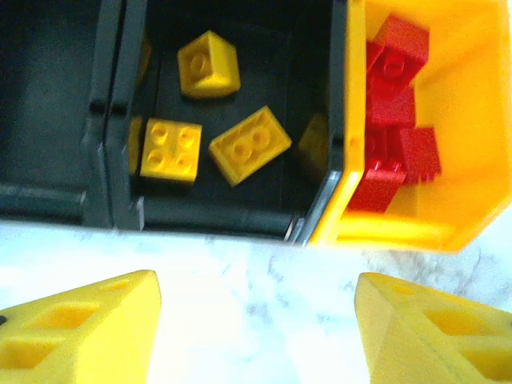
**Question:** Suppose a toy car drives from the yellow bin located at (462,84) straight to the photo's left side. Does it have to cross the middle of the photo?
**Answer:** Yes

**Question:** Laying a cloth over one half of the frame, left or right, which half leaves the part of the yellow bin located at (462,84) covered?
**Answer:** Right

